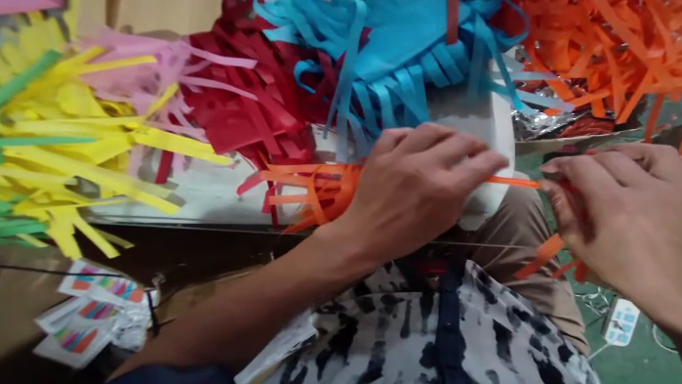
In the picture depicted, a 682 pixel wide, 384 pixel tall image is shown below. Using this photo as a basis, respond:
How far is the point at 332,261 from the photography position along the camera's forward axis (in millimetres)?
223

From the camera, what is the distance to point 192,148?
0.328 meters

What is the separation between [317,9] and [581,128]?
0.862 m

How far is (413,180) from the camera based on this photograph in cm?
19.5

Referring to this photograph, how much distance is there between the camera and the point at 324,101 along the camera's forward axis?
268 mm

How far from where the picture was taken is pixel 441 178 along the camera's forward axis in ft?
0.619

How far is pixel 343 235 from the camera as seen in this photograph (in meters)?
0.227

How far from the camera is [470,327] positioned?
1.231 feet

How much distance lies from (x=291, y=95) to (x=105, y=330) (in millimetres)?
1069

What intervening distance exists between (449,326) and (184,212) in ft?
1.150

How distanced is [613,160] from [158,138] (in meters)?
0.397

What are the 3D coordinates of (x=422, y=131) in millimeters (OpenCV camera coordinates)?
(59, -57, 209)

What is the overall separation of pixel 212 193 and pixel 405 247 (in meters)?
0.209

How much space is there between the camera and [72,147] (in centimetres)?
34.7

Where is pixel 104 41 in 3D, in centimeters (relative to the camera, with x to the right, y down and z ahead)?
(-22.5, -19.5, 34.7)

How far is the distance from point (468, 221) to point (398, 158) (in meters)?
0.220

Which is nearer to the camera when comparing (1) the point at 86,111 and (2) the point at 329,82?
(2) the point at 329,82

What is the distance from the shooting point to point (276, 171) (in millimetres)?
286

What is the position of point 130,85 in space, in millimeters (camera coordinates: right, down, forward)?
(-196, -136, 339)
